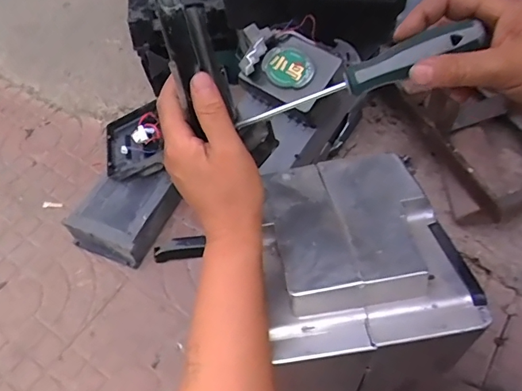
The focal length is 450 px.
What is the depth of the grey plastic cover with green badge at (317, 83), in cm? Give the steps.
Edges: (239, 73), (308, 111)
Physical size across the view ≈ 13.4 cm
Size in the image = sqrt((308 - 239)^2 + (111 - 73)^2) = 79 px
Depth = focal length * physical size / size in the image = 450 * 13.4 / 79 = 76.3 cm
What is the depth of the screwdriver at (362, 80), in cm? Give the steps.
Edges: (236, 125), (484, 27)
Physical size across the view ≈ 20.1 cm
Size in the image = sqrt((484 - 236)^2 + (125 - 27)^2) = 267 px
Depth = focal length * physical size / size in the image = 450 * 20.1 / 267 = 33.9 cm
